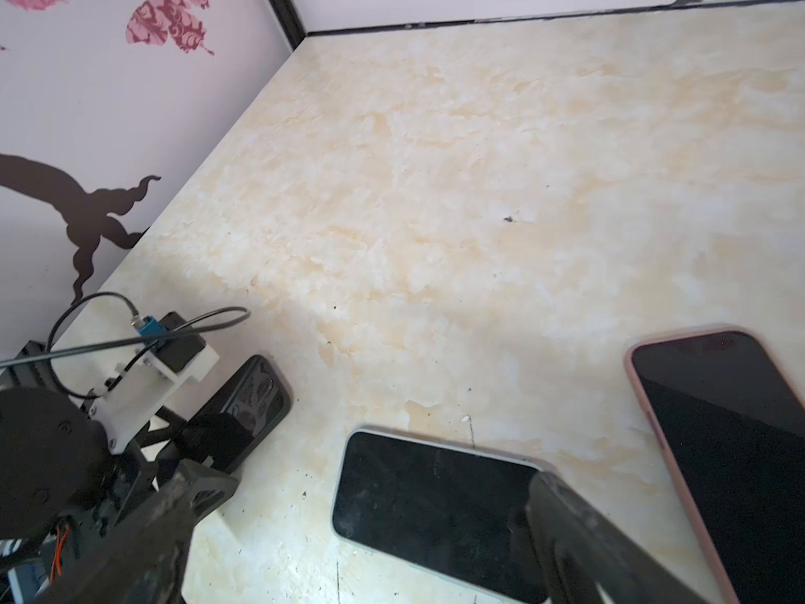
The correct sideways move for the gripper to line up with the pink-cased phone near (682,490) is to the right.
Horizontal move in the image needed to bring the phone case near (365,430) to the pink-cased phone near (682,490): right.
